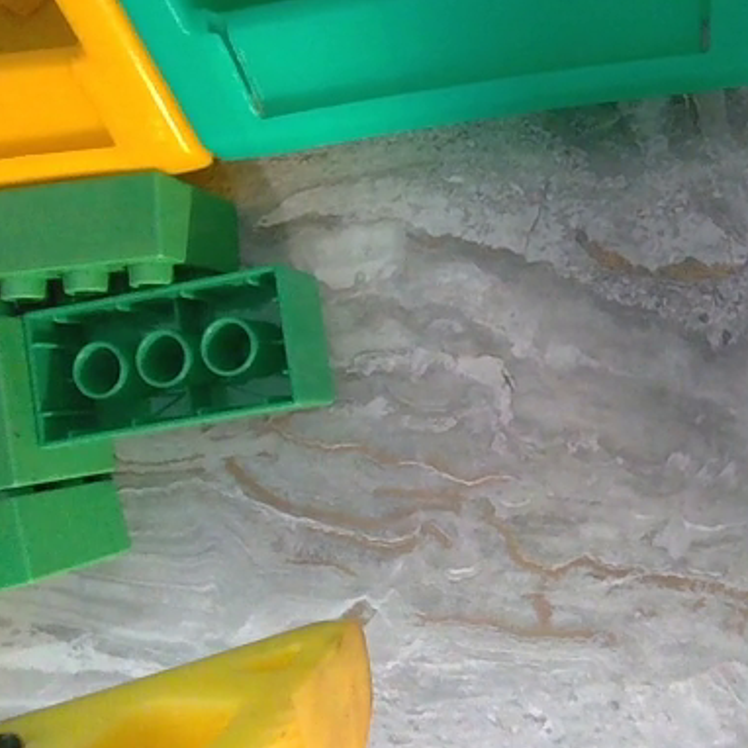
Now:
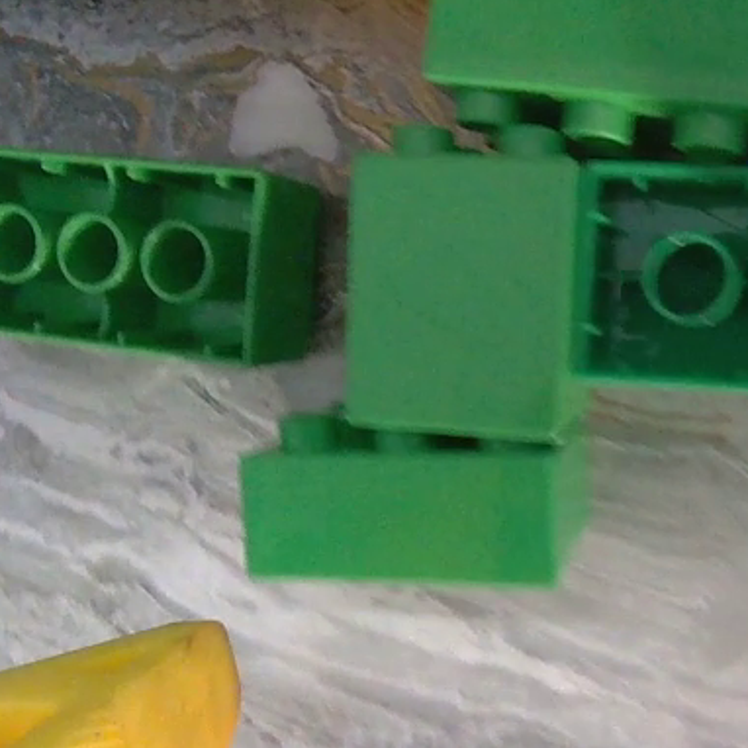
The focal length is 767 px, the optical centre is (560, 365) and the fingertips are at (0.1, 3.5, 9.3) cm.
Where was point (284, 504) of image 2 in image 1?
out of view
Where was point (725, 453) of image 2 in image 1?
[205, 479]
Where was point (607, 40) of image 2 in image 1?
out of view
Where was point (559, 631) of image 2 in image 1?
[127, 632]
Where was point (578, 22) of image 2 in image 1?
out of view
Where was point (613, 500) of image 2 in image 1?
[143, 528]
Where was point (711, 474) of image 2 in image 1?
[199, 495]
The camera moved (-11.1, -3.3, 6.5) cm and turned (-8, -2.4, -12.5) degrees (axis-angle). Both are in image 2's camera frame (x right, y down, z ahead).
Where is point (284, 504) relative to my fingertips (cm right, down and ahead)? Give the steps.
Same point in image 1: out of view, so can't triangulate
Depth ≈ 11.3 cm
Right of the camera = (x - centre x) × depth / focal length = (284 - 560) × 11.3 / 767 = -4.1 cm
Down from the camera = (y - centre y) × depth / focal length = (504 - 365) × 11.3 / 767 = 2.0 cm
From the fingertips = (right, down, depth) - fingertips = (-4.1, 2.0, 11.3) - (0.1, 3.5, 9.3) = (-4.2, -1.5, 2.0) cm
Is that point where the fingertips would close? no
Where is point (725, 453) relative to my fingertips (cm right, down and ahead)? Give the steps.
Same point in image 1: (205, 479)
Lens distortion: small
Corrected for the turn = (205, 479) rotated by (8, 2.4, 12.5) degrees = (240, 297)
Shift in x = 240 - 725 = -485 px
Pixels from centre = 240 - 560 = -320 px
Depth = (focal length × move right - pixels from centre × move ahead) / shift = (767 × (-11.1) - (-320) × 6.5) / (-485) = (-8513.7 - (-2080)) / (-485) = -6433.7 / (-485) = 13.3 cm
Right of the camera = (x - centre x) × depth / focal length = (725 - 560) × 13.3 / 767 = 2.9 cm
Down from the camera = (y - centre y) × depth / focal length = (453 - 365) × 13.3 / 767 = 1.5 cm
From the fingertips = (right, down, depth) - fingertips = (2.9, 1.5, 13.3) - (0.1, 3.5, 9.3) = (2.8, -2.0, 4.0) cm
Is that point where the fingertips would close? no
